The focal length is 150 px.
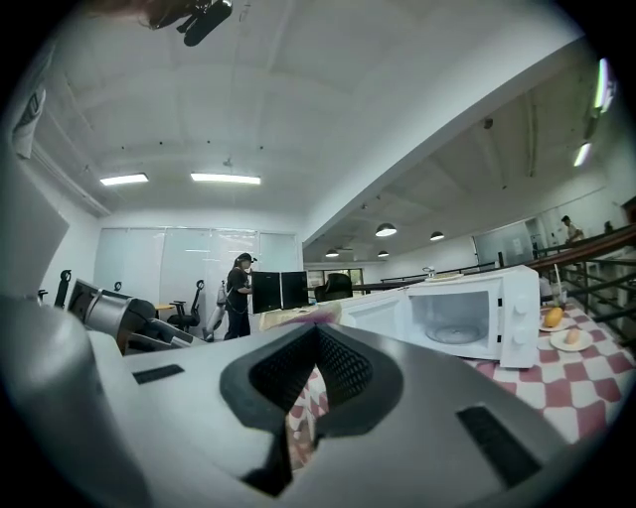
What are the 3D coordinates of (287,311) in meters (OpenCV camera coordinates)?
(-0.371, 0.684, 1.675)

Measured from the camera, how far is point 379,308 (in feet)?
1.506

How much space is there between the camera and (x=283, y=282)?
6.128 ft

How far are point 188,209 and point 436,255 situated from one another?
7.597 metres

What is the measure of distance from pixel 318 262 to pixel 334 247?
0.887m

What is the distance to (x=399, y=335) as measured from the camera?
477 mm

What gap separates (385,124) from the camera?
4.579 feet

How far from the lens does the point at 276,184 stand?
11.254 feet

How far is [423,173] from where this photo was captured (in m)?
2.837

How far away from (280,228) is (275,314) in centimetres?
243.1

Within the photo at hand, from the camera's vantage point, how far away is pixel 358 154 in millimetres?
1891

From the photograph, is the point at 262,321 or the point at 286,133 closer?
the point at 262,321

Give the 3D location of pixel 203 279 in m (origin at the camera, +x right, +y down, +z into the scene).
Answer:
(-2.369, 0.542, 2.598)

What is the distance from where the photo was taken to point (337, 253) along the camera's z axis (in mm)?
5874

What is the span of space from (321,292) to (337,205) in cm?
155.6

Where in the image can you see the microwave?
(467, 320)

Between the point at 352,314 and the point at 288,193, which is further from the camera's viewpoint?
the point at 288,193

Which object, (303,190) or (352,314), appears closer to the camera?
(352,314)
